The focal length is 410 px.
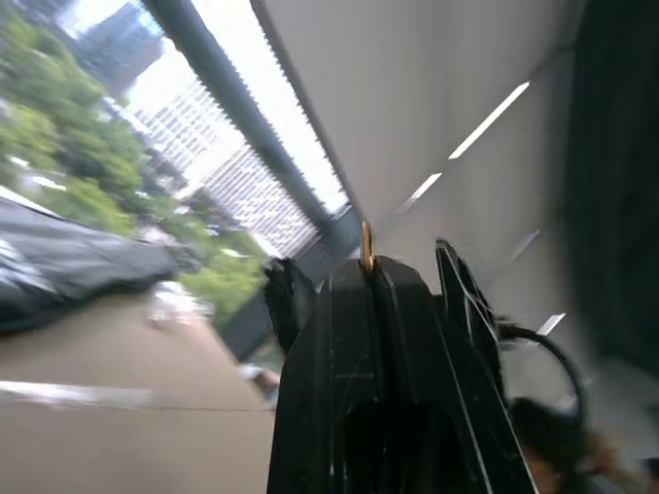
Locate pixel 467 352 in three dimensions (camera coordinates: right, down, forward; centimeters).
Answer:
(2.2, 1.6, 6.3)

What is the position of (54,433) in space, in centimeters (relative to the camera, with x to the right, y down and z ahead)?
(-10.2, 6.8, 14.7)

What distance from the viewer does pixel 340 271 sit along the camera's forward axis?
9.3cm

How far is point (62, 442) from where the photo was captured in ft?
0.480

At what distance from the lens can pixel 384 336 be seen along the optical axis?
6.8cm

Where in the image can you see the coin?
(366, 247)

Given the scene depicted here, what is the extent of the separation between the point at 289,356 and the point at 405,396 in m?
0.020

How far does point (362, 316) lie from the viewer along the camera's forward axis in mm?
69

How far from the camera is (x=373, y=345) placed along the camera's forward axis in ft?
0.211

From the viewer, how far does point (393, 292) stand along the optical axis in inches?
2.88

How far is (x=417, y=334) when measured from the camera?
0.214 feet

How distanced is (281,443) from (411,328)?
1.04 inches

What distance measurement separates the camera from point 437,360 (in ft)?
0.203
